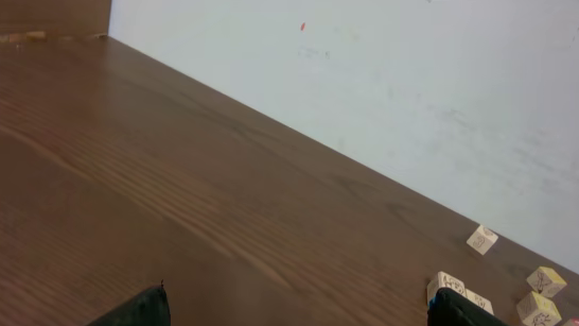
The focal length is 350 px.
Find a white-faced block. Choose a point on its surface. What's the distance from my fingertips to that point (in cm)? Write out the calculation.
Where the fingertips would meet: pixel (296, 305), depth ≈ 9.5 cm
White-faced block: pixel (537, 309), depth ≈ 40.9 cm
Forward = object depth - fingertip depth = 40.9 - 9.5 = 31.4 cm
Right of the fingertips ≈ 28.5 cm
Down from the fingertips ≈ 11.7 cm
Total distance = √(forward² + right² + down²) = √(31.4² + 28.5² + 11.7²) = 44.0 cm
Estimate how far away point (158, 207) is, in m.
0.347
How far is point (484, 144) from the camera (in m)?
0.551
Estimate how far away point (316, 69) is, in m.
0.576
